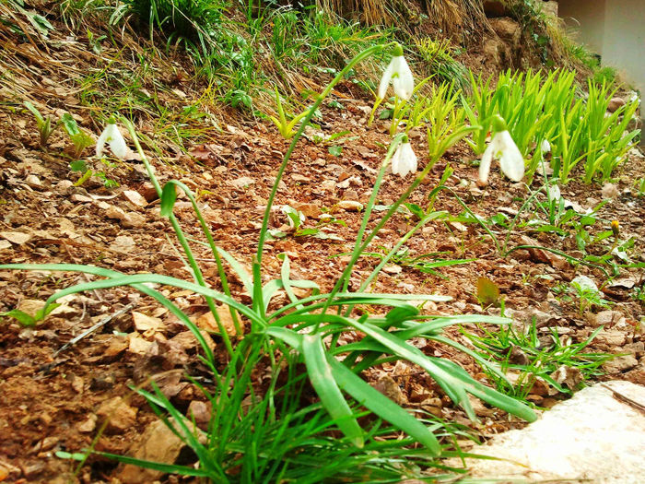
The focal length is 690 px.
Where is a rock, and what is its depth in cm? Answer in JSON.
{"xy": [153, 452], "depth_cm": 33.8}
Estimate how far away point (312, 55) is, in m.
1.062
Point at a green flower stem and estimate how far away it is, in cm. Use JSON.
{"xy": [287, 158], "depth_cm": 37.5}
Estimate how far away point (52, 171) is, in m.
0.608
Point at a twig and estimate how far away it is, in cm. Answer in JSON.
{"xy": [94, 327], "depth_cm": 42.6}
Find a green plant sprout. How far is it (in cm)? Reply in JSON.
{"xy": [283, 120], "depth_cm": 78.7}
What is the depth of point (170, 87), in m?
0.826
